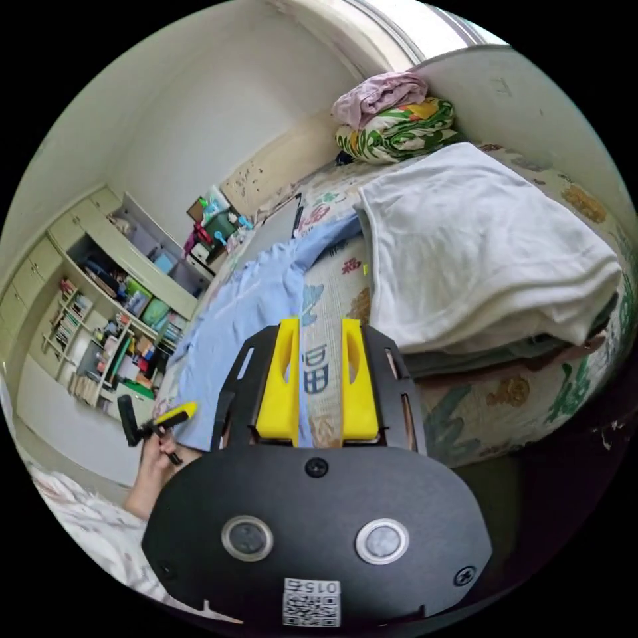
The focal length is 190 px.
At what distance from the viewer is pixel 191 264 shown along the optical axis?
3.036 m

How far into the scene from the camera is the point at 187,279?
3.704 m

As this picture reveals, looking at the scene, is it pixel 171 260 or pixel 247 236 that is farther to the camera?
pixel 171 260

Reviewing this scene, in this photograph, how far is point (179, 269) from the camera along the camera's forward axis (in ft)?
11.629

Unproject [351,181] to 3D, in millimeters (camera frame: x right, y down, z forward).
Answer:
(256, -1154, 1223)

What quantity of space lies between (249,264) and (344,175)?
137.7 centimetres

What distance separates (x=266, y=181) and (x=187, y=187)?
1643mm

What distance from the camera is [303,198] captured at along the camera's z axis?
1674 millimetres

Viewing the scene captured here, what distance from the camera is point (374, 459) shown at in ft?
0.152

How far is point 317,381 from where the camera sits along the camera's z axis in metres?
0.430

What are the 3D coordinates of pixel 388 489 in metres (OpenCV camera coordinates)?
(0.019, 0.046, 0.039)

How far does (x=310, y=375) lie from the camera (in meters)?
0.452

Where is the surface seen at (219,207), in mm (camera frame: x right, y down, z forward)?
(-1729, -2063, 2580)

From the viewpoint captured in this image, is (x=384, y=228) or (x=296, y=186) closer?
(x=384, y=228)

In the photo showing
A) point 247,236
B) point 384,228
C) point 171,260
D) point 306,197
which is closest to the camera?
point 384,228

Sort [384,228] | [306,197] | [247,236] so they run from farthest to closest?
[247,236]
[306,197]
[384,228]

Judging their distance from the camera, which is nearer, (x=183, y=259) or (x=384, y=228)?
(x=384, y=228)

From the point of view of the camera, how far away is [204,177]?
7.644ft

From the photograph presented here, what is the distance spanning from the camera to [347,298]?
1.699ft

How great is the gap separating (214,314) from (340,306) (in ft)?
2.783

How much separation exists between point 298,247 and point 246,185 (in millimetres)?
2800

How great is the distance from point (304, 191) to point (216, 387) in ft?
7.361

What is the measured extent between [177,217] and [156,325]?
7.327ft
